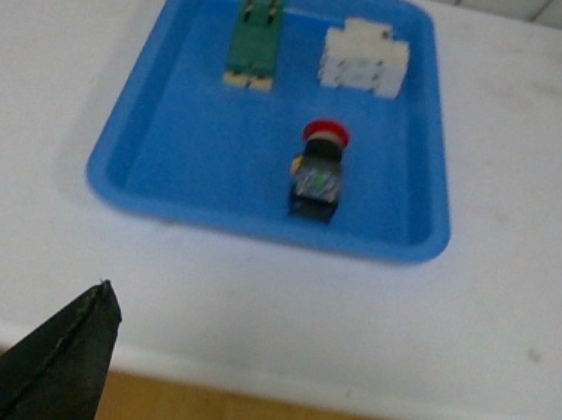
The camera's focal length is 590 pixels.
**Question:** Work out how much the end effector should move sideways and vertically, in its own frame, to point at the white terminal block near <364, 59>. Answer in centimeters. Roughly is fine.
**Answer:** 5 cm to the right and 11 cm down

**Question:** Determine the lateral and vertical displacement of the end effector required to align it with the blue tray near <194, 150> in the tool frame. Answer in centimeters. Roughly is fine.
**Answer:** 9 cm to the left and 15 cm down

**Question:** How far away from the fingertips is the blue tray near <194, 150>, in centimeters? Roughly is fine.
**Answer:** 37 cm

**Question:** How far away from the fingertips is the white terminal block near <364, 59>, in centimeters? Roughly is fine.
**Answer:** 43 cm

